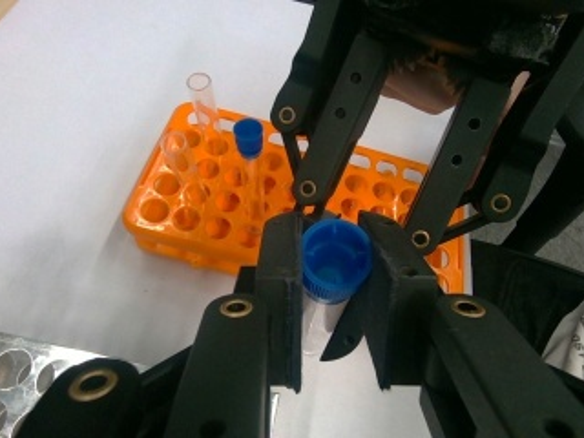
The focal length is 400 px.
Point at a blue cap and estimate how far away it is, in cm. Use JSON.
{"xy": [336, 241], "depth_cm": 9.3}
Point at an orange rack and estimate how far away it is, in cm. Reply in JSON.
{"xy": [199, 232], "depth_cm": 27.1}
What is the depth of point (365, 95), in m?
0.112
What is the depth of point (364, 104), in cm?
11.2
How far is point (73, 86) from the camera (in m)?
0.378
